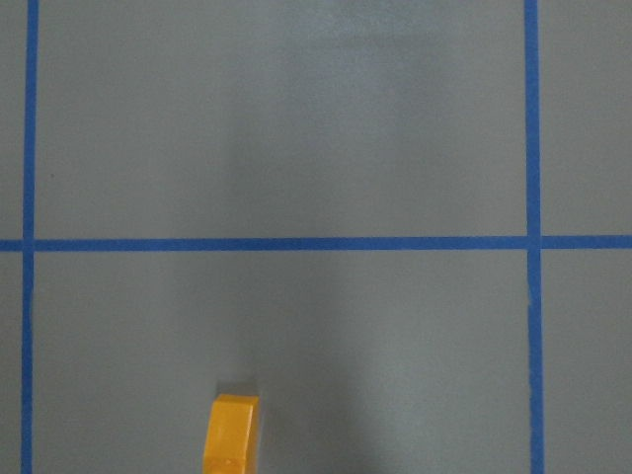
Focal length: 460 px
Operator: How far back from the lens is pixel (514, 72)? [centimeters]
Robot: The camera is 34.3 cm from pixel (514, 72).
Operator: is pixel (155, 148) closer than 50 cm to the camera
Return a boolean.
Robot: true
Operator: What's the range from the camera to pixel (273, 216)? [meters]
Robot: Somewhere near 0.356 m.
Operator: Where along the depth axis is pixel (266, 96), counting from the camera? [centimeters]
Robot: It's about 35.8 cm away.
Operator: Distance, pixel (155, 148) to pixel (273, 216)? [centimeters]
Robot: Looks like 11.0 cm.
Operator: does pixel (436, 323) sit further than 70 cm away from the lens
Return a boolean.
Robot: false
